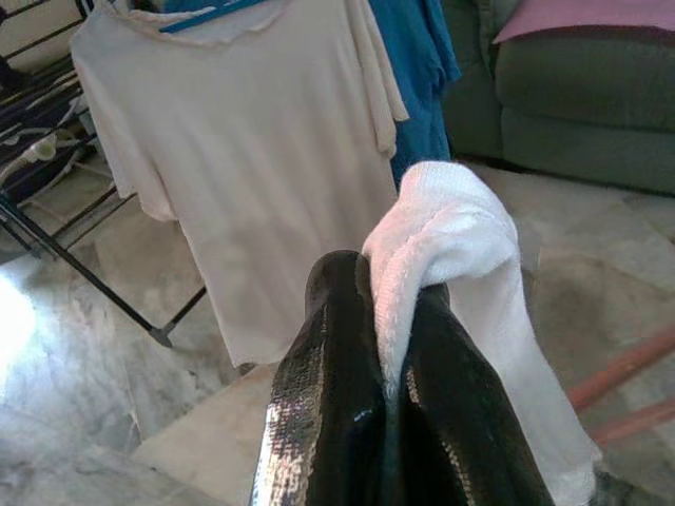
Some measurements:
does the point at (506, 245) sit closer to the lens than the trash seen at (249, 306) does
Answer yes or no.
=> This photo doesn't show any trash.
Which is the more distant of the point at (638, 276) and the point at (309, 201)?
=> The more distant is the point at (638, 276).
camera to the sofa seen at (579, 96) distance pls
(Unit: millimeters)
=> Close to 892 millimeters.
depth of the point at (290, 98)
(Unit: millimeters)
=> That's 644 millimeters.
